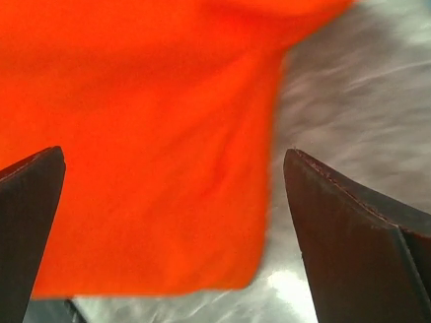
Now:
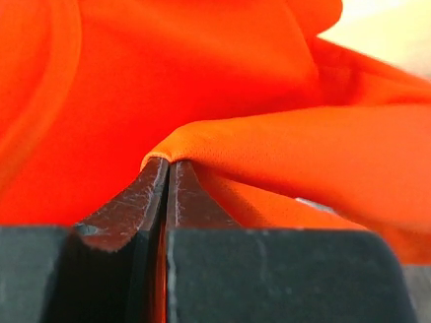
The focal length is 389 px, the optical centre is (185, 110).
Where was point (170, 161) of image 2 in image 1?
on the gripper
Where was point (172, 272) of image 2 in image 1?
on the gripper
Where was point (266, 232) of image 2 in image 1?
on the gripper
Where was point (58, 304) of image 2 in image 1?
on the gripper
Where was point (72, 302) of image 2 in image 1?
on the gripper
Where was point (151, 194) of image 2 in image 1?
on the gripper
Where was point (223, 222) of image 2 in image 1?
on the gripper
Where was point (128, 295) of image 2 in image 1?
on the gripper
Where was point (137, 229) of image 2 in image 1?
on the gripper
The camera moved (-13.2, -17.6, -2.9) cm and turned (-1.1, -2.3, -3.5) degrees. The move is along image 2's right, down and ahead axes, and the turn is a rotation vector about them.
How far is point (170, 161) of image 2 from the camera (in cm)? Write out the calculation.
Same point in image 1: it moves with the camera, so can't triangulate
Depth: about 12.7 cm
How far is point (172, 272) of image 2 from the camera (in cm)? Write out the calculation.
Same point in image 1: it moves with the camera, so can't triangulate
Depth: about 3.1 cm
